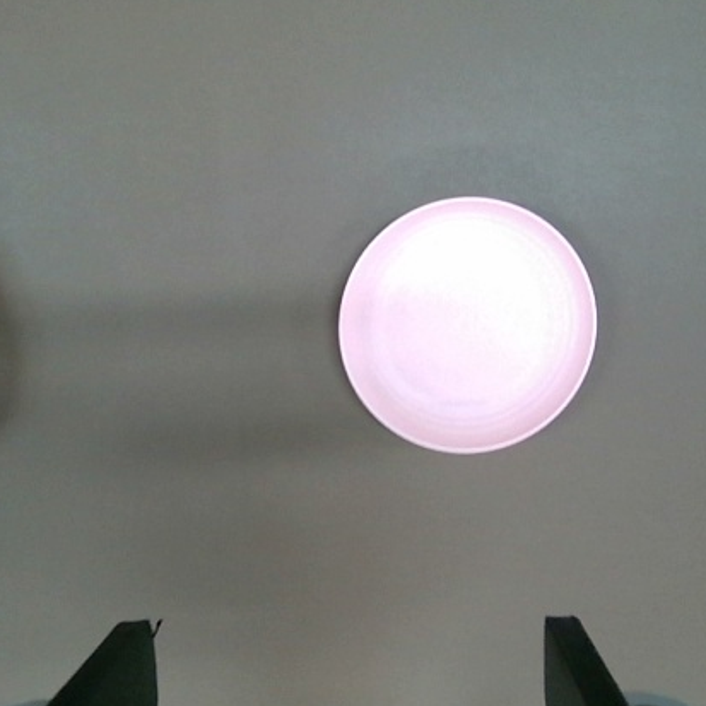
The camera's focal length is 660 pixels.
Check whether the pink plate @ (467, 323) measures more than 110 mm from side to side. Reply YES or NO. YES
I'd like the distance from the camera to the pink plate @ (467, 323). 52.4 cm, roughly.
